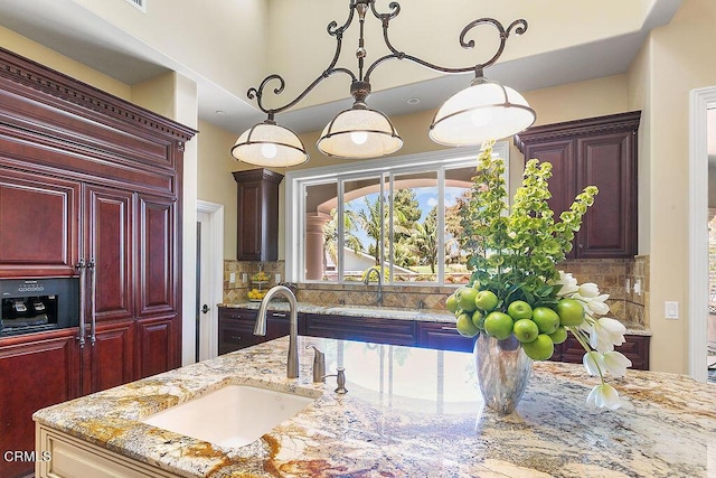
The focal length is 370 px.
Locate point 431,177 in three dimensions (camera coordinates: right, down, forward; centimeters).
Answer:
(82, -69, 420)

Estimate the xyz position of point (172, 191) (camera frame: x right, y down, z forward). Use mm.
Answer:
(-1597, -405, 3223)

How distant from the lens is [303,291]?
4.74 m

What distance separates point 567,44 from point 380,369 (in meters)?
2.87

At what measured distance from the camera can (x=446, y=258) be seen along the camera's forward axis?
13.3ft

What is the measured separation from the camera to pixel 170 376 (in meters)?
1.54

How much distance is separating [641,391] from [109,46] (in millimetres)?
3876

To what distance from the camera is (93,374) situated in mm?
2570

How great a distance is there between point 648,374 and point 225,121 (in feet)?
14.5

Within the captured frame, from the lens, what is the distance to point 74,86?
2447 millimetres

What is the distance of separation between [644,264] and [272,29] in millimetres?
4226

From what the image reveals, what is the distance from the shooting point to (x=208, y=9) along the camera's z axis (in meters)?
3.47

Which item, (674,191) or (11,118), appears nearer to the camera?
(11,118)

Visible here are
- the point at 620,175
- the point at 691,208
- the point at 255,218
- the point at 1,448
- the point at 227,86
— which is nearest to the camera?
the point at 1,448

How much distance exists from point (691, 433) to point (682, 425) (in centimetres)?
5

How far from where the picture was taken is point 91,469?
1.05 m

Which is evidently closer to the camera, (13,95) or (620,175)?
(13,95)

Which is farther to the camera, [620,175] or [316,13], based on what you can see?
[316,13]

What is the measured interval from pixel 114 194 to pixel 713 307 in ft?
21.9

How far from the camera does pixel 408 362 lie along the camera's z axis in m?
1.78

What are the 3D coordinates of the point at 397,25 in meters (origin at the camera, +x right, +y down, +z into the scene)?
(0.38, -2.02, 3.54)

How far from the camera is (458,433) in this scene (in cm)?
100

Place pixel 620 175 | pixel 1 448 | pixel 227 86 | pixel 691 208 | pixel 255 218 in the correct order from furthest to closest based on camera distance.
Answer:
pixel 255 218 → pixel 227 86 → pixel 620 175 → pixel 691 208 → pixel 1 448
